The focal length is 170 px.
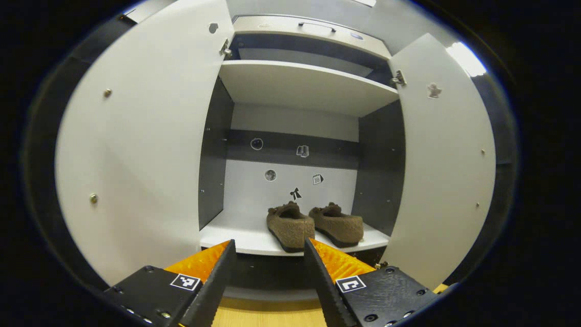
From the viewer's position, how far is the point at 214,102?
1.082ft

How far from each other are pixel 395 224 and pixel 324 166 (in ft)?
1.102

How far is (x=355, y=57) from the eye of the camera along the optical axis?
0.372 m

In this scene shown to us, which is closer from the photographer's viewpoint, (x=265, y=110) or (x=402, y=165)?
(x=402, y=165)

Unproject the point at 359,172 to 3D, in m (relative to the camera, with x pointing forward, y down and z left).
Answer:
(0.571, 0.036, -0.259)

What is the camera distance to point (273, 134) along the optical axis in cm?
55.1

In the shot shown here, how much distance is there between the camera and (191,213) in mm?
241

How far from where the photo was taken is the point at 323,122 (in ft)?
1.888

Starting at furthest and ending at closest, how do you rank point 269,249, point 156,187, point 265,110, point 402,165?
point 265,110, point 402,165, point 269,249, point 156,187

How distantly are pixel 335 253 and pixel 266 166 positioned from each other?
462 mm

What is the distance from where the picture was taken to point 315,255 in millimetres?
111

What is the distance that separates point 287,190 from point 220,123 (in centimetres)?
33.6

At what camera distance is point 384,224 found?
37.5 centimetres

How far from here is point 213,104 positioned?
12.75 inches

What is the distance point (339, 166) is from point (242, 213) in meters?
0.399

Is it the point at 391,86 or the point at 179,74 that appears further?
the point at 391,86

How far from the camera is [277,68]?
1.019ft

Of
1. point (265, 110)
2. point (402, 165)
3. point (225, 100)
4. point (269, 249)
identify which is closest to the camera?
point (269, 249)

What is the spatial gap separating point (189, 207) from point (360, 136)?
59.4 cm

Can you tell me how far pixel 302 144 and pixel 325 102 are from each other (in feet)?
0.606

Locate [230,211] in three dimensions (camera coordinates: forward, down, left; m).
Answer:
(0.521, 0.192, 0.206)

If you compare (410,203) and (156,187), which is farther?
(410,203)

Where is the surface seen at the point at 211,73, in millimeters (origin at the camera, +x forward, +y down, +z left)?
(250, -205, 150)
